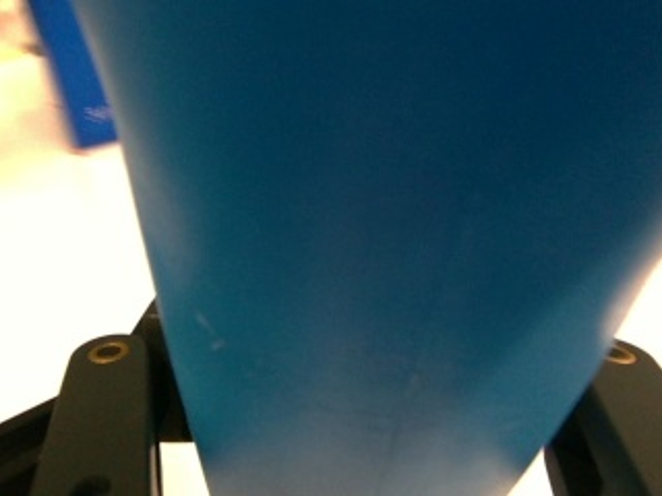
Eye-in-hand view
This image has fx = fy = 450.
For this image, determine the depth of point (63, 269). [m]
0.278
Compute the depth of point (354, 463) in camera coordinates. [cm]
6.7
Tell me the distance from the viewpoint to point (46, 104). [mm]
414
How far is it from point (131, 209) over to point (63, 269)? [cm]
6.9
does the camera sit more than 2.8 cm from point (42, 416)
Yes.
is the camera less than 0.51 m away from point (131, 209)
Yes.
